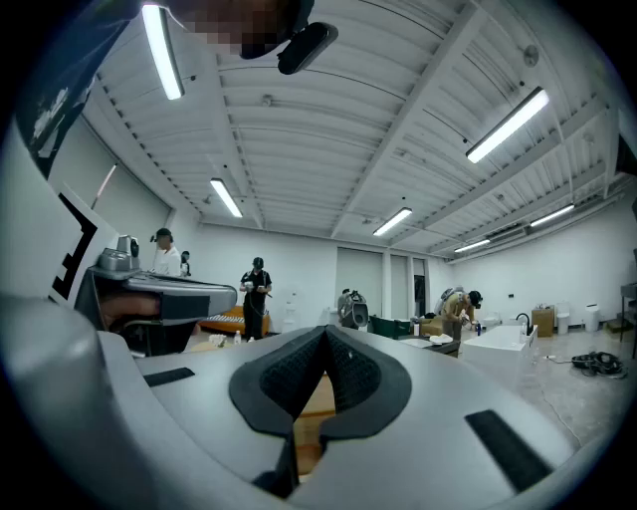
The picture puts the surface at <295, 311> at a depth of 3.2m.
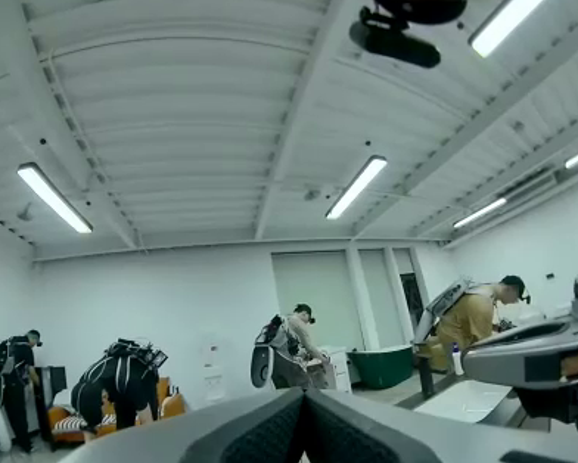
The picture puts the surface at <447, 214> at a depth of 3.8m.
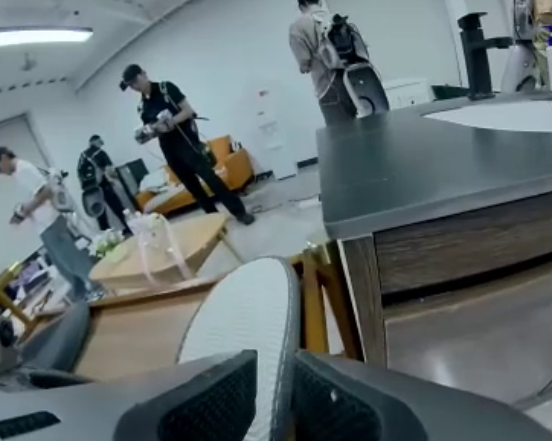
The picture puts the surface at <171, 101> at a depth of 1.7m.
